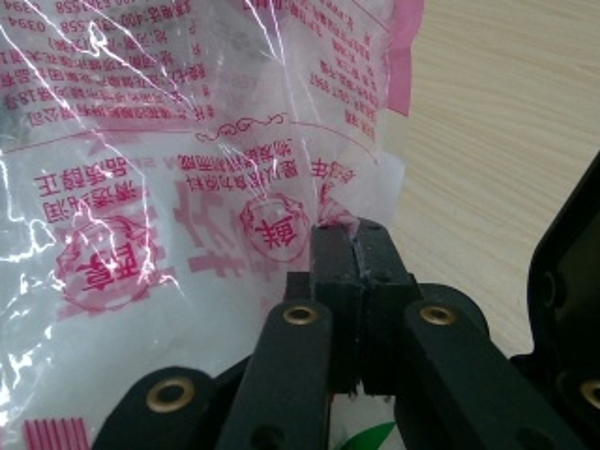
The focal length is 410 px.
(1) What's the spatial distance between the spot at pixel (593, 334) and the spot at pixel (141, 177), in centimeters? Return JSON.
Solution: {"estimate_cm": 12.5}
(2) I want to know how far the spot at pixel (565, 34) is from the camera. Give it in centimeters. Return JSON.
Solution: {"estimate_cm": 32.5}
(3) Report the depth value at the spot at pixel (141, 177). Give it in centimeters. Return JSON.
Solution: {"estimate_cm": 13.2}
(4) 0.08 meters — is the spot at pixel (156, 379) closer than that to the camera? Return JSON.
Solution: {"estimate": true}
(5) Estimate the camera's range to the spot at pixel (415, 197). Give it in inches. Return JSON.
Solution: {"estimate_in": 10.5}
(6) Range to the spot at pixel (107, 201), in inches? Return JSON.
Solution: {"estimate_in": 5.1}
